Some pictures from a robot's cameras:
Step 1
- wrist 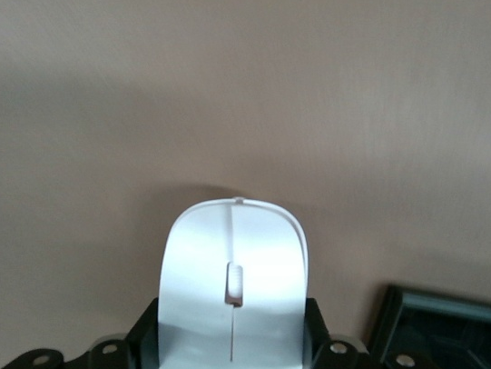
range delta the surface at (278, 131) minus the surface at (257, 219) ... 0.031 m
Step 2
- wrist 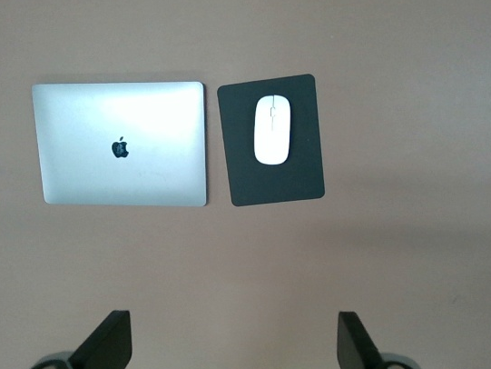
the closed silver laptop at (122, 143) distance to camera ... 0.620 m
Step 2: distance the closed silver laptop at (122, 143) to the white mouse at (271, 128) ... 0.260 m
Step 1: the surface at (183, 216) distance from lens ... 0.133 m
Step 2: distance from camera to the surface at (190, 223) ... 0.639 m
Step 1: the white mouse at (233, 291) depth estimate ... 0.132 m
